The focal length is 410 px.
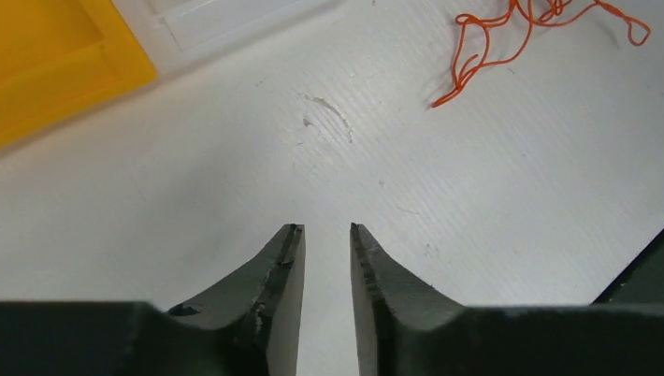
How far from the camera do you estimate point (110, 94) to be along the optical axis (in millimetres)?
203

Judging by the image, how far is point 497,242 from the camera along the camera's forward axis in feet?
0.892

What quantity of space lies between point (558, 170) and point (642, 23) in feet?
0.391

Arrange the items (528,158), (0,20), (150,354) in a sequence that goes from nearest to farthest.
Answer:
1. (150,354)
2. (0,20)
3. (528,158)

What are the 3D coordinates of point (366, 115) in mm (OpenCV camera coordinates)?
(21, -45, 250)

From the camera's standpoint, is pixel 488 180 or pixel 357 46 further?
pixel 488 180

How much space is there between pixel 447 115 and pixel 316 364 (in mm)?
179

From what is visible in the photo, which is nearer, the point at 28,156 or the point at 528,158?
the point at 28,156

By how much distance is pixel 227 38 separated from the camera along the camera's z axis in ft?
0.694

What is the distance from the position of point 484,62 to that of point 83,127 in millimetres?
245

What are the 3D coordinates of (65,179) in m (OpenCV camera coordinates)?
(-0.149, -0.005, 0.224)

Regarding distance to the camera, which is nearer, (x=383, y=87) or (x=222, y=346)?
(x=222, y=346)

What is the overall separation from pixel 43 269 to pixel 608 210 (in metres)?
0.364

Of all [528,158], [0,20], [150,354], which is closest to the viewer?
[150,354]

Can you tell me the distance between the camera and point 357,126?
0.819ft

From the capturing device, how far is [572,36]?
10.61 inches

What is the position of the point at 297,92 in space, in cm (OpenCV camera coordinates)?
(-2.0, -5.7, 24.2)

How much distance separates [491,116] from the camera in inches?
10.40

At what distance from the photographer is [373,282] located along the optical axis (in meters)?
0.092

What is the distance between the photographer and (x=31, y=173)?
22.1 centimetres

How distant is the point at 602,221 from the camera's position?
0.934ft

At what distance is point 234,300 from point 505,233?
23.7 cm

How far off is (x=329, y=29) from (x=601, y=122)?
19.8 centimetres
